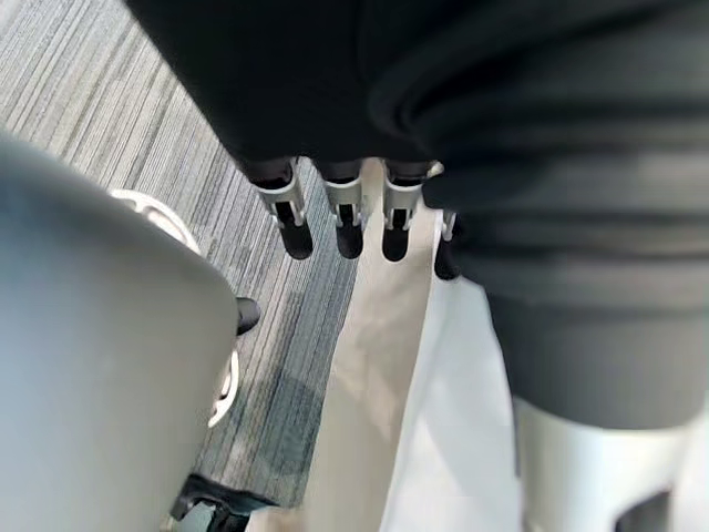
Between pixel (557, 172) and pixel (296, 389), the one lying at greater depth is pixel (296, 389).
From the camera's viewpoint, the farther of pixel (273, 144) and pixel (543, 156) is pixel (273, 144).
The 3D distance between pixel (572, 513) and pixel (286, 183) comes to 12 centimeters.
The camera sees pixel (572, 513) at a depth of 7 centimeters.
